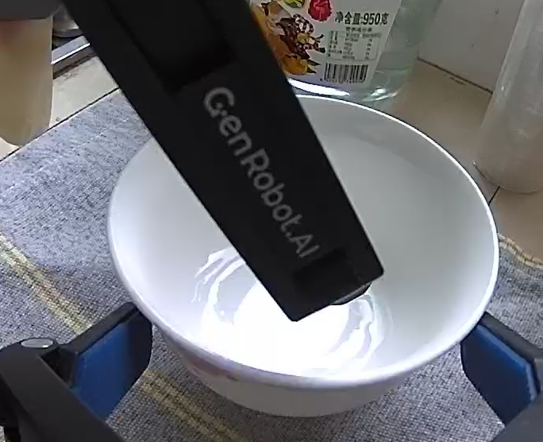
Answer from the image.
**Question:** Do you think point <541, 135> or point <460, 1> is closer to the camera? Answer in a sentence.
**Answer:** Comparing how far point <541, 135> and point <460, 1> are from the camera, the nearer is point <541, 135>.

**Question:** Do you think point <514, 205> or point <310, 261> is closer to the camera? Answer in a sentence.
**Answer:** Comparing how far point <514, 205> and point <310, 261> are from the camera, the nearer is point <310, 261>.

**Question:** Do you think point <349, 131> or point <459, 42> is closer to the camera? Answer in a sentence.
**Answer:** Comparing how far point <349, 131> and point <459, 42> are from the camera, the nearer is point <349, 131>.

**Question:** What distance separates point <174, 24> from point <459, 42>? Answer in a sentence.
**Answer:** A string stretched from point <174, 24> to point <459, 42> would measure 12.9 inches.

